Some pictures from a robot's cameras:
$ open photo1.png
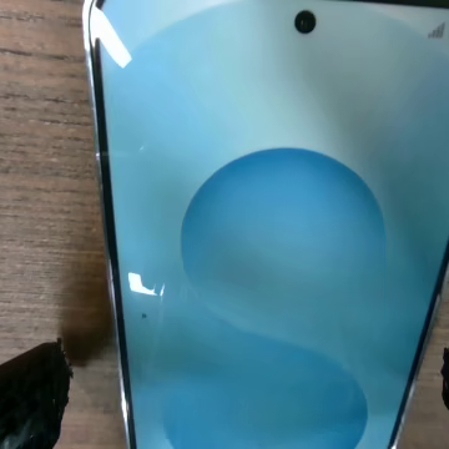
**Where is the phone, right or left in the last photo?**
right

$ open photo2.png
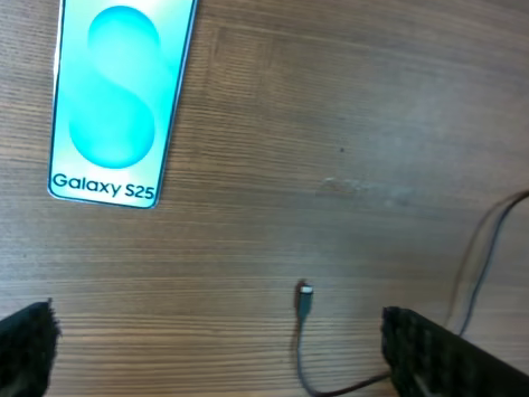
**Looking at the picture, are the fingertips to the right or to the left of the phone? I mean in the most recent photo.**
right

